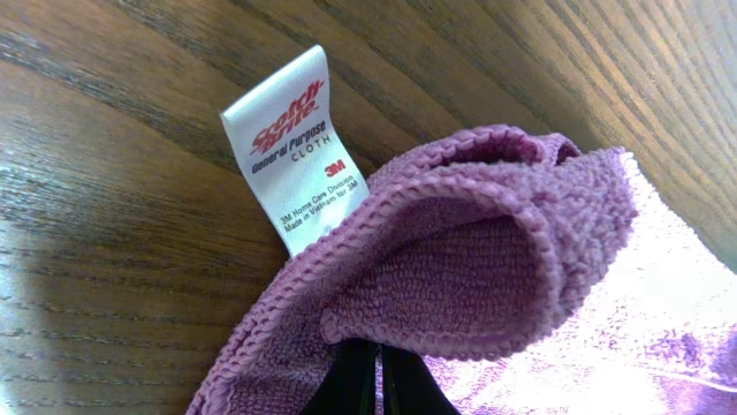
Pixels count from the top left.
**Find the depth of the spot at 389,170. Use a full sentence.**
In camera coordinates, the spot at 389,170 has a depth of 8.3 cm.

**If you stretched a string from the spot at 656,287 straight to the spot at 10,291, how long would it be? Use a full sentence.**
The spot at 656,287 and the spot at 10,291 are 20.0 cm apart.

**Estimate depth: the spot at 10,291. Use a full sentence.**
The scene depth at the spot at 10,291 is 5.9 cm.

**Guess how far the spot at 549,87 is from the lens. Use a full sentence.**
The camera sees the spot at 549,87 at a depth of 11.0 cm.

**Looking at this photo, what's the depth of the spot at 411,300? Use a full sentence.**
From the viewpoint of this photo, the spot at 411,300 is 7.6 cm away.

**Measure the spot at 548,172 to the spot at 389,170, straight line. Use a full sentence.**
The spot at 389,170 lies at a distance from the spot at 548,172 of about 3.2 cm.

**How much further from the camera does the spot at 656,287 appear to be than the spot at 548,172? Use a full sentence.**
The spot at 656,287 is more remote from the camera than the spot at 548,172 by 8.3 cm.

